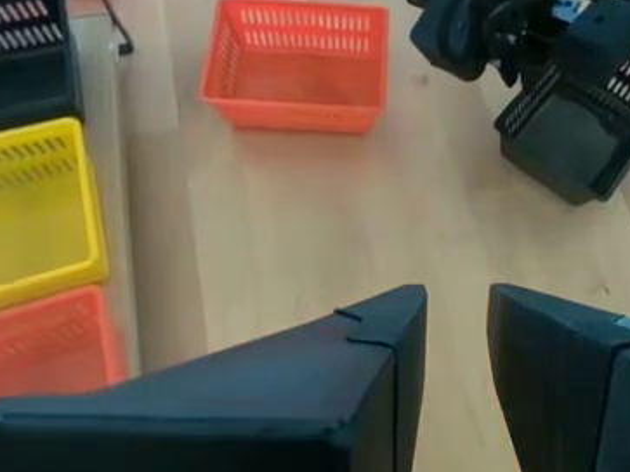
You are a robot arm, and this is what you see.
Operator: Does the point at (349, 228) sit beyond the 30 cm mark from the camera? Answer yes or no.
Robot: yes
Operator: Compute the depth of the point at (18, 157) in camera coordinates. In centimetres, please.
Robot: 44.5 cm
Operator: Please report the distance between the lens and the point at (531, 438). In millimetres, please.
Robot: 78 mm
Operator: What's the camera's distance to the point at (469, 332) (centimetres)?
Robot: 44.7 cm
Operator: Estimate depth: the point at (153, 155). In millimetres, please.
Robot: 526 mm
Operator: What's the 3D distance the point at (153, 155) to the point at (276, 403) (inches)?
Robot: 20.0 in
